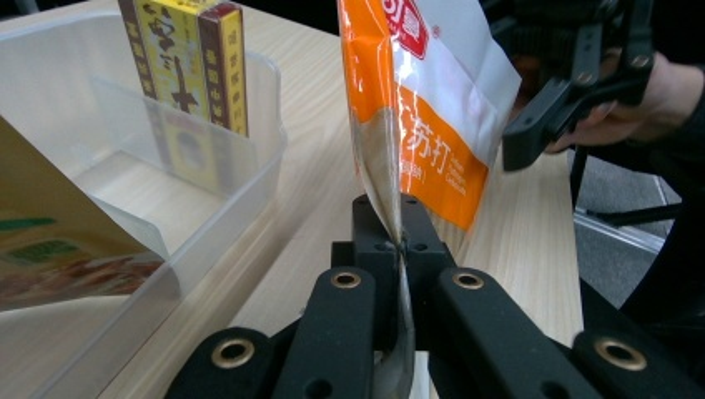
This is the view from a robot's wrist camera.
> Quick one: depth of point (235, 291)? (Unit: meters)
about 0.210 m
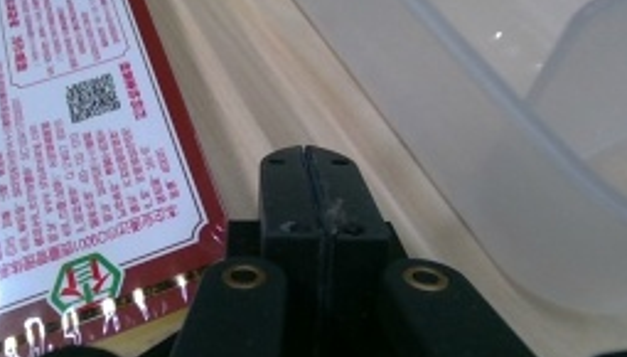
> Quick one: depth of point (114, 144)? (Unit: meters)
about 0.110 m
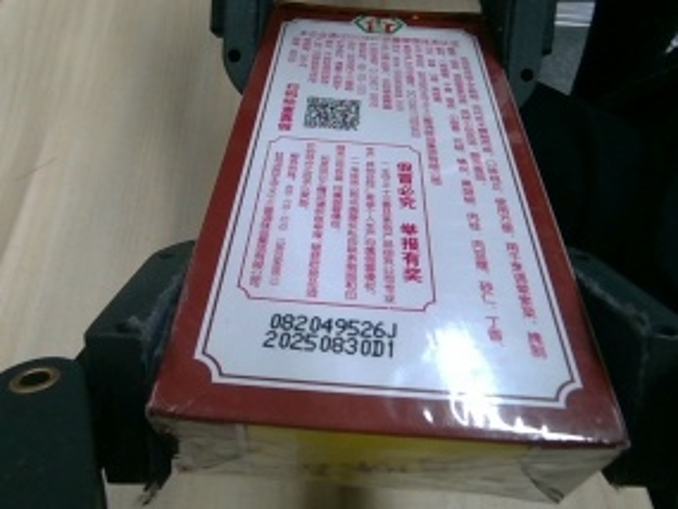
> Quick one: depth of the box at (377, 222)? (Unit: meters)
about 0.082 m
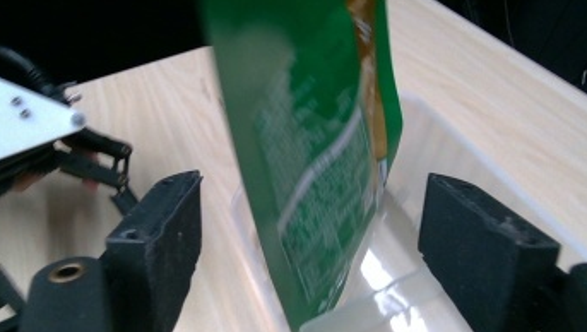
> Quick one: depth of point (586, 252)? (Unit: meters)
about 0.185 m
